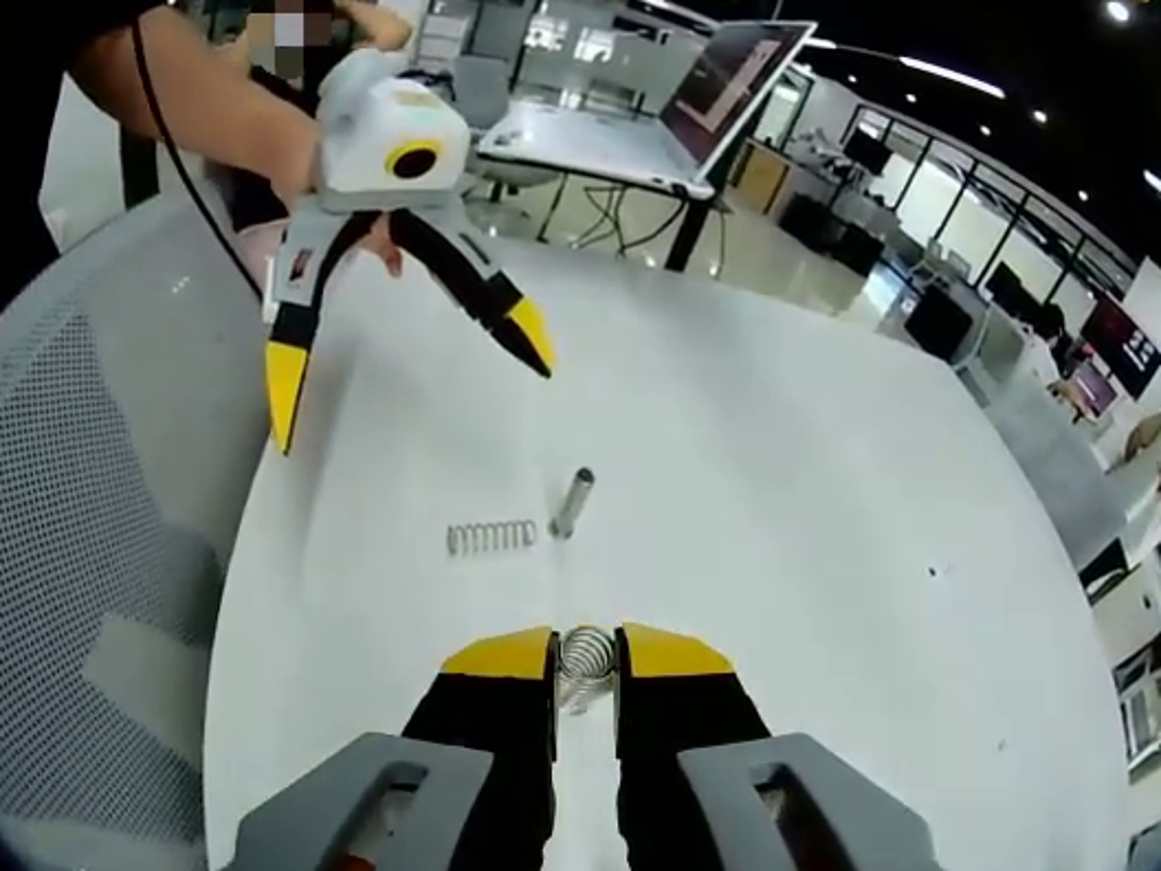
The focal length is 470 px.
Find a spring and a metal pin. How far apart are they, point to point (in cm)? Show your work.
Spring: pixel (500, 535), depth ~ 27.9 cm
Metal pin: pixel (583, 480), depth ~ 25.3 cm
Offset across the image ~ 6.3 cm
Depth offset = 27.9 - 25.3 = 2.6 cm
Total distance = sqrt(offset across the image**2 + depth offset**2) = sqrt(6.3**2 + 2.6**2) = 6.8 cm
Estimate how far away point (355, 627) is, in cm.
21.3
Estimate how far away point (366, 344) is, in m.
0.365
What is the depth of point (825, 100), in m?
3.904
